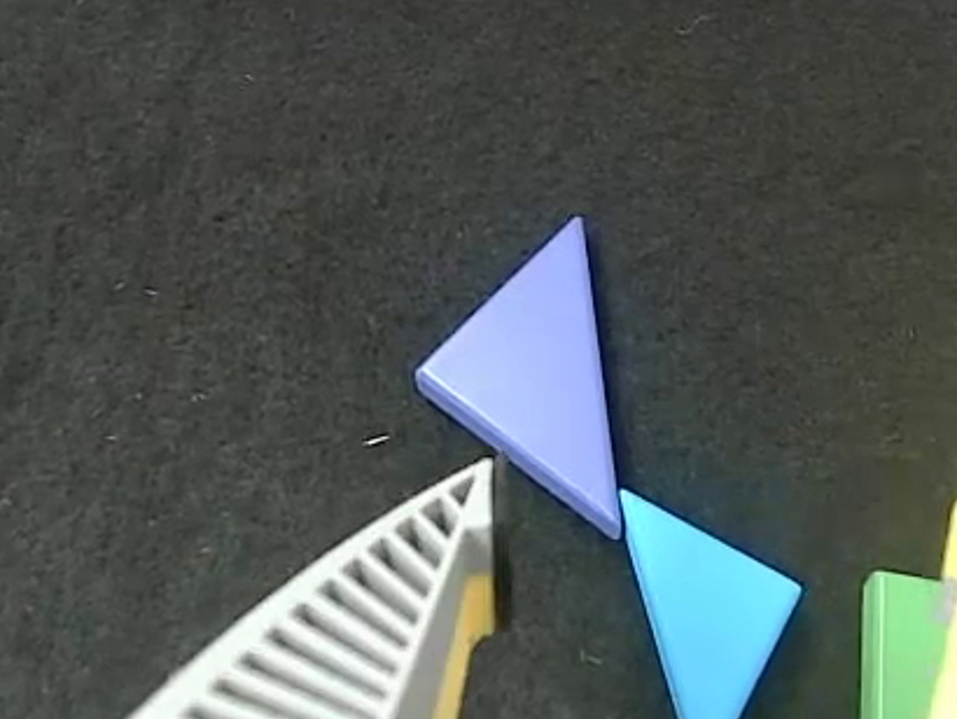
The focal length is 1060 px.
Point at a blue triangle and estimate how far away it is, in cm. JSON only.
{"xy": [708, 624], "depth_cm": 17.2}
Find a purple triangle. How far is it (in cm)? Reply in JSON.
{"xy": [533, 374], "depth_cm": 19.6}
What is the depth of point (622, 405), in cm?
20.0
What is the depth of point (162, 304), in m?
0.212
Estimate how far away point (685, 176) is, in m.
0.227
